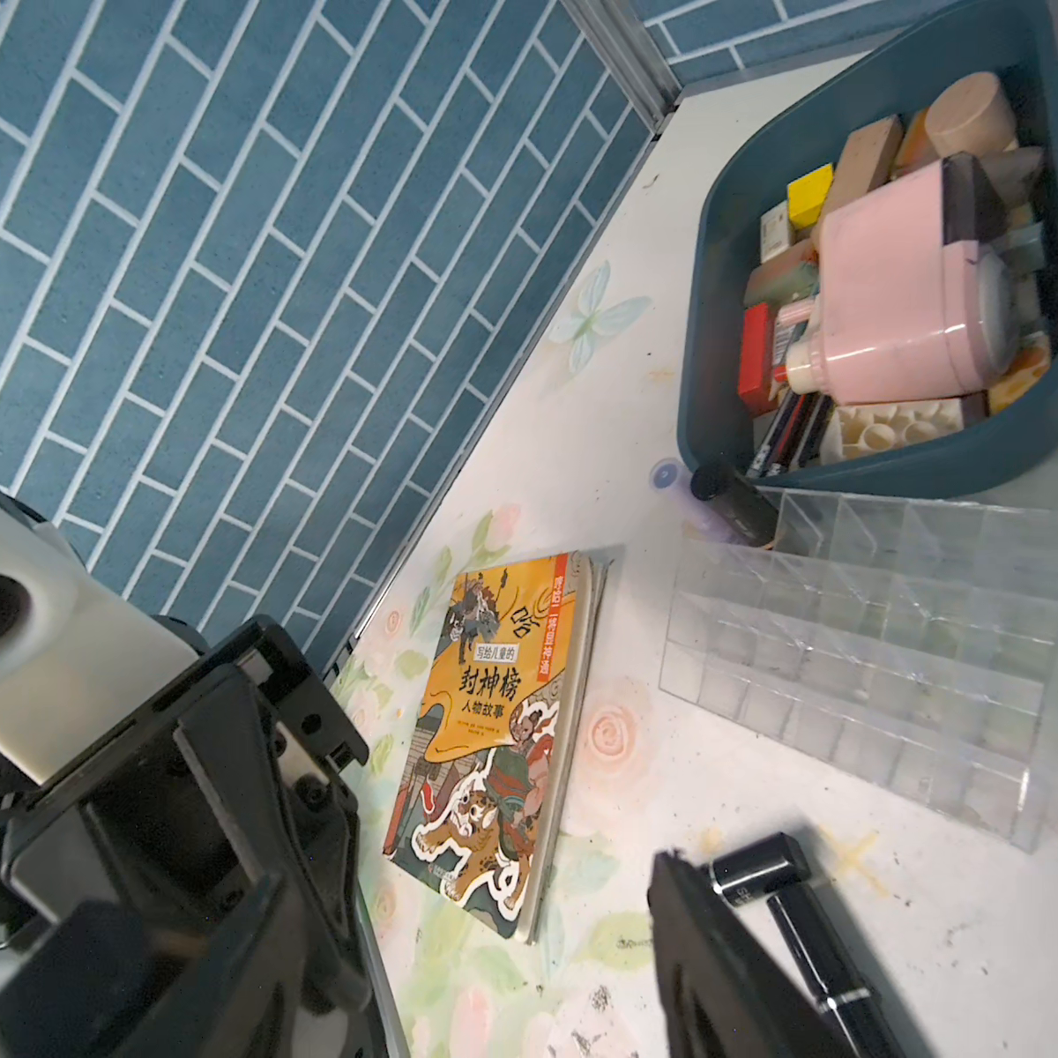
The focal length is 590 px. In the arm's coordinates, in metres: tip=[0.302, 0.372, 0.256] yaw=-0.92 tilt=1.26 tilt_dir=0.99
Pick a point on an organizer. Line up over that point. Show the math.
Organizer: pixel (890, 659)
Going straight down, the gripper lands at: (916, 979)
Error right in the picture ≈ 0.035 m (measured in the arm's xy plane; from this camera angle, the point appears left of the landing spot)
Error up in the picture ≈ 0.110 m
Picture right, in the arm's axes = (cos(yaw), sin(yaw)) = (cos(-0.92), sin(-0.92)) = (0.606, -0.796)
Picture up, in the arm's axes = (-sin(yaw), cos(yaw)) = (0.796, 0.606)
Move = error right * picture right + error up * picture up = 0.035 * (0.606, -0.796) + 0.110 * (0.796, 0.606) = (0.109, 0.039) m
Goal = tip + move = (0.302, 0.372) + (0.109, 0.039) = (0.411, 0.411) m
Length of the move = sqrt(0.109^2 + 0.039^2) = 0.116 m
Already lined up (within 0.02 m)? 0.116 >= 0.02, so no
